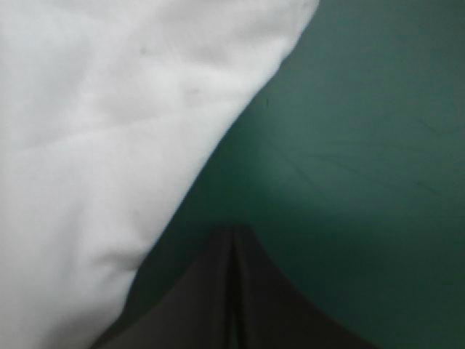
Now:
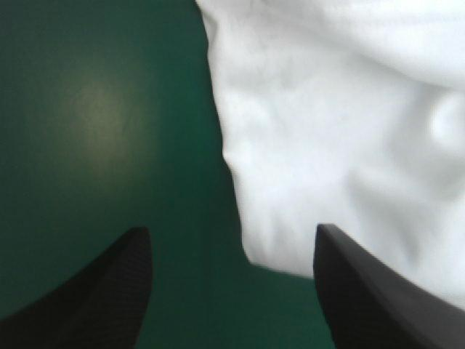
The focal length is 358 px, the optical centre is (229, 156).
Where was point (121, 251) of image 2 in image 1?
on the gripper
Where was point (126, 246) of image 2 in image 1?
on the gripper
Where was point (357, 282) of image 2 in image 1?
on the gripper
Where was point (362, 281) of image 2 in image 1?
on the gripper
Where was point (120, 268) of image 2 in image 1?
on the gripper
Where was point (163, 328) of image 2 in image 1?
out of view
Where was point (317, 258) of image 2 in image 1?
on the gripper
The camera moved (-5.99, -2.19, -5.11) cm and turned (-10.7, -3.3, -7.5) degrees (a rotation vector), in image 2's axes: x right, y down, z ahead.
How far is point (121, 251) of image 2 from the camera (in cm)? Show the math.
Same point in image 1: it moves with the camera, so can't triangulate
Depth ≈ 9.8 cm
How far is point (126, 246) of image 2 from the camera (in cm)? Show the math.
Same point in image 1: it moves with the camera, so can't triangulate
Depth ≈ 10.0 cm
